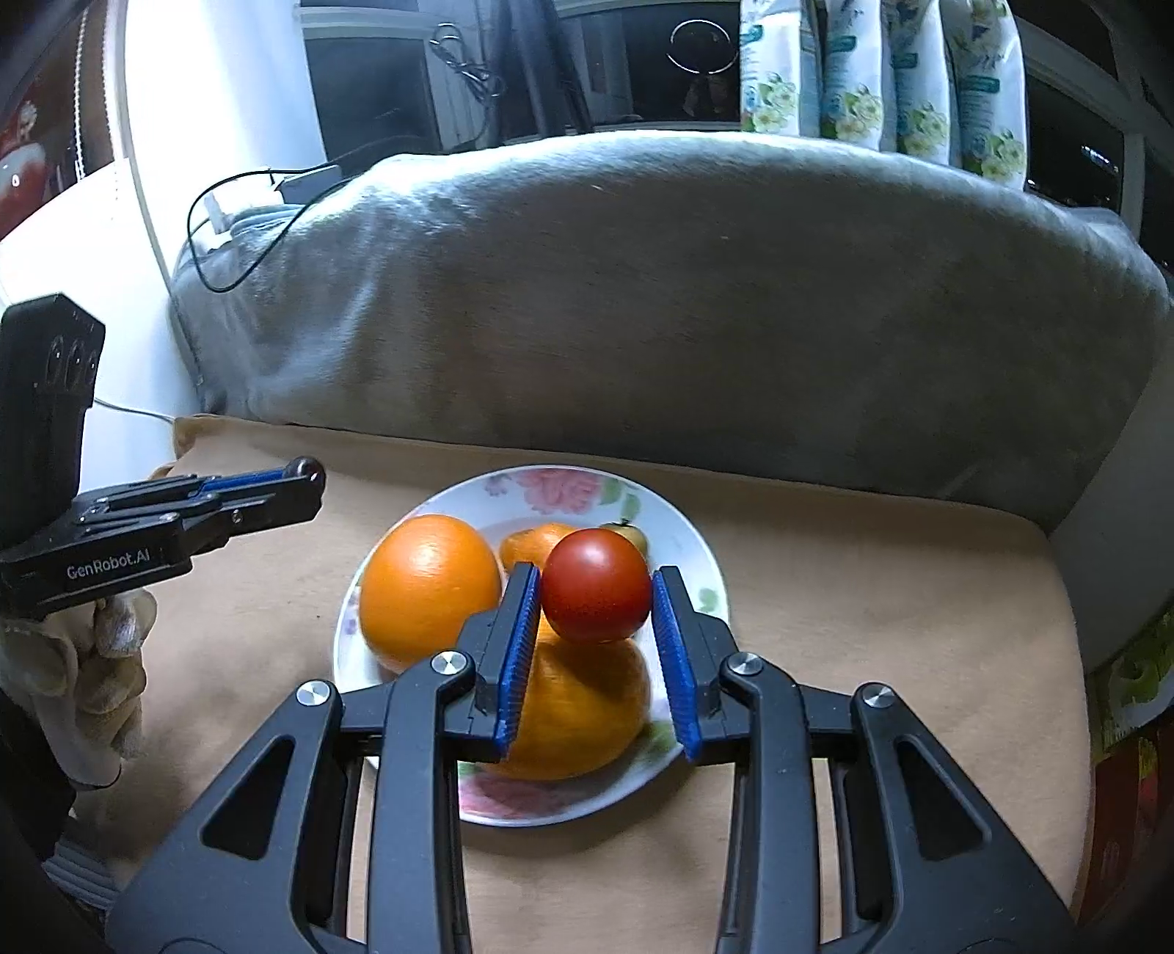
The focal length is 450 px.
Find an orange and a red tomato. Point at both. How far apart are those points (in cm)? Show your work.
Orange: at (434, 571), depth: about 16.5 cm
Red tomato: at (596, 584), depth: about 11.0 cm
Gap in the image plane: about 6.3 cm
Depth gap = 16.5 - 11.0 = 5.5 cm
Distance = sqrt(gap in the image plane^2 + depth gap^2) = sqrt(6.3^2 + 5.5^2) = 8.4 cm
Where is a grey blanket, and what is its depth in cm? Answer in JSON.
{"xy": [764, 306], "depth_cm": 17.5}
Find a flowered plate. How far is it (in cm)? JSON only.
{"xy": [507, 501], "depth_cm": 24.2}
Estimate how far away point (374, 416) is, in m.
0.29
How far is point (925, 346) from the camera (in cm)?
15.6
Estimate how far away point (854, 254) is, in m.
0.15
